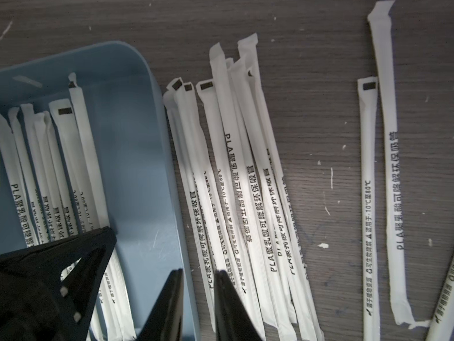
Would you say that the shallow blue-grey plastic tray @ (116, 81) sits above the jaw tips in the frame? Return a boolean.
True.
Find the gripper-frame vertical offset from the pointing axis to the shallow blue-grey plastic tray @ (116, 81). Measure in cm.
Up by 7.5 centimeters.
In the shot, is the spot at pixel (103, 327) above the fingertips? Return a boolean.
False.
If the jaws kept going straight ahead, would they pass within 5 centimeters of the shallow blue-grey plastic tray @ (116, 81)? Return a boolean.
False
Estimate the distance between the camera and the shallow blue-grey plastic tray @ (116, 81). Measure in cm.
Roughly 16.7 centimeters.
